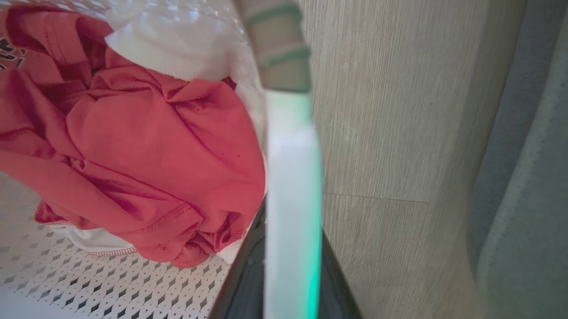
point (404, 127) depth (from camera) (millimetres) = 262
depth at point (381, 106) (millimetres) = 259
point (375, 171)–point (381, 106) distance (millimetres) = 84
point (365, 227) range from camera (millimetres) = 310
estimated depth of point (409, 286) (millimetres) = 328
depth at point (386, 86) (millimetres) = 252
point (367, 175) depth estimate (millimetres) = 288
